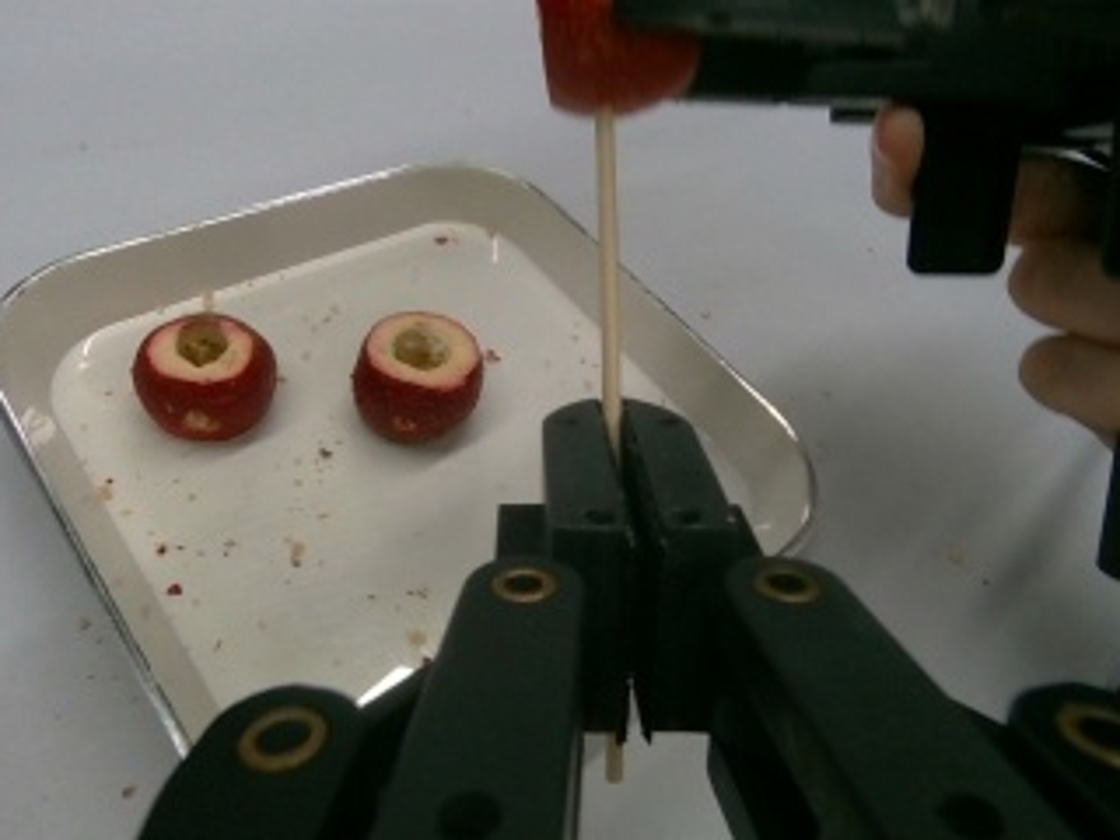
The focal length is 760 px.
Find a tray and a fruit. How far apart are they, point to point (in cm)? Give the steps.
Tray: pixel (281, 547), depth: about 15.9 cm
Fruit: pixel (204, 376), depth: about 15.9 cm
Gap in the image plane: about 3.9 cm
Depth gap = 15.9 - 15.9 = 0.0 cm
Straight-line distance = sqrt(gap in the image plane^2 + depth gap^2) = sqrt(3.9^2 + 0.0^2) = 3.9 cm
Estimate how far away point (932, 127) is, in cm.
13.7
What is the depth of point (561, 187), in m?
0.27
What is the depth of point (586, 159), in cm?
28.4
